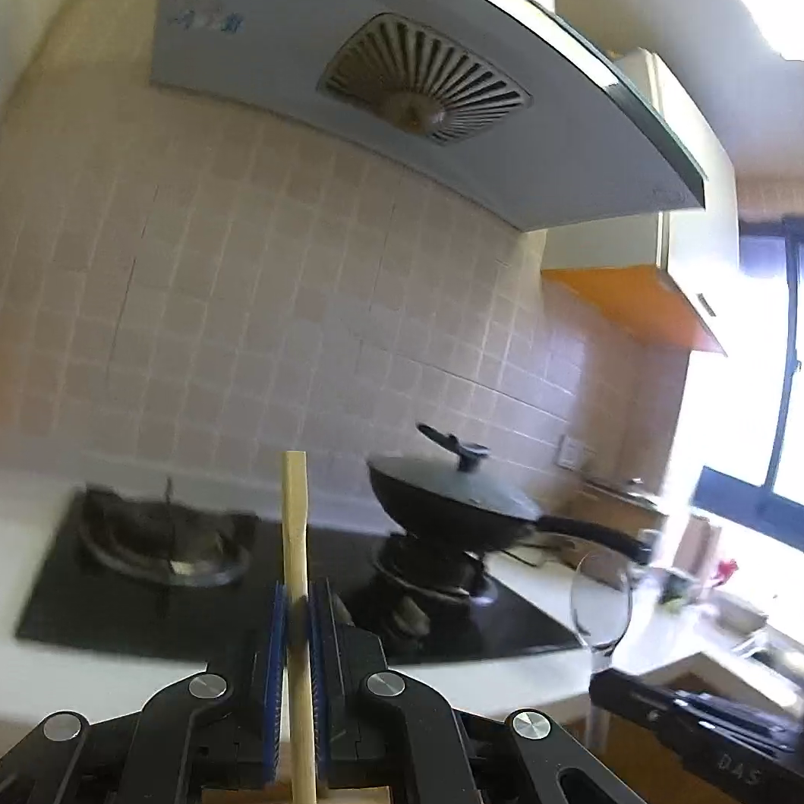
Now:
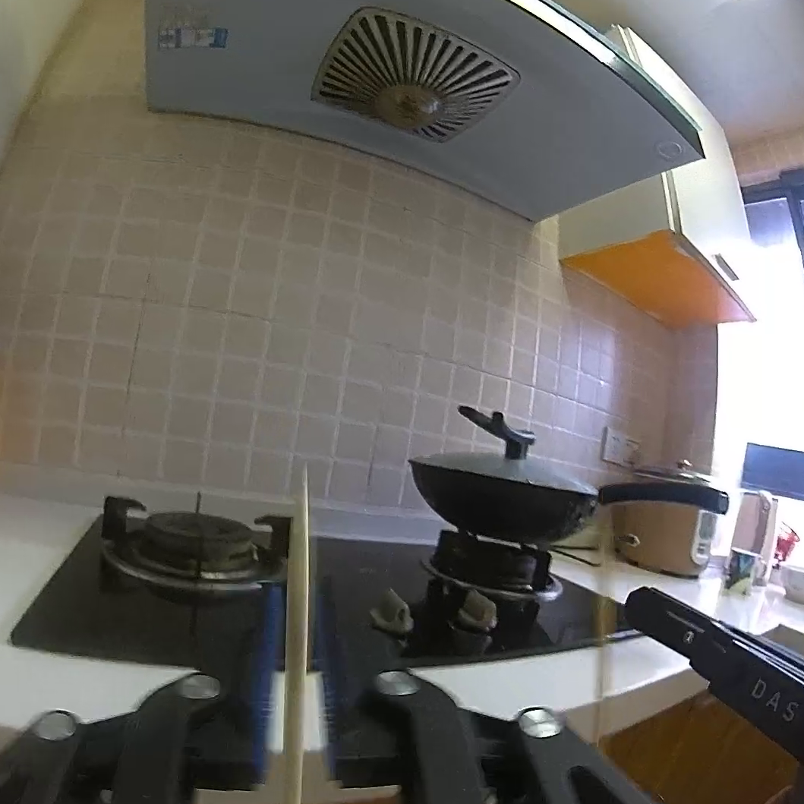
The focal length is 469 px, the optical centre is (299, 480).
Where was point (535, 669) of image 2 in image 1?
[455, 675]
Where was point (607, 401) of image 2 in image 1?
[568, 409]
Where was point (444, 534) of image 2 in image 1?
[392, 535]
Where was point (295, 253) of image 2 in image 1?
[280, 244]
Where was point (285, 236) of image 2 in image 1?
[272, 225]
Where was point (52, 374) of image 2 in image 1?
[34, 347]
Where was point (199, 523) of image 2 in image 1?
[170, 515]
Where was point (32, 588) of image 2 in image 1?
[22, 576]
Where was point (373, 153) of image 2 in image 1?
[371, 148]
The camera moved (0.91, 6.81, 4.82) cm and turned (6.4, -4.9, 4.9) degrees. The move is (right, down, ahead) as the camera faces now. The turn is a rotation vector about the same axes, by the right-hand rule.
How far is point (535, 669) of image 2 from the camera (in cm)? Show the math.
Match in image 1: (455, 675)
Lens distortion: too large to triangulate
Depth ≈ 35.7 cm
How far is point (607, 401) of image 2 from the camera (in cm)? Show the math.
Match in image 1: (568, 409)
Lens distortion: too large to triangulate
Depth ≈ 101.5 cm
